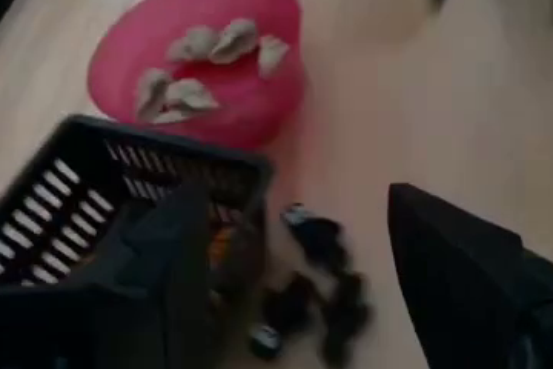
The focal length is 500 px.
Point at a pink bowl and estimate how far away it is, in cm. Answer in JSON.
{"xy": [119, 71], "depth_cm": 27.2}
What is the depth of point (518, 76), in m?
0.23
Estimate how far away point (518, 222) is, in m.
0.19
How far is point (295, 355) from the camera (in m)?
0.18
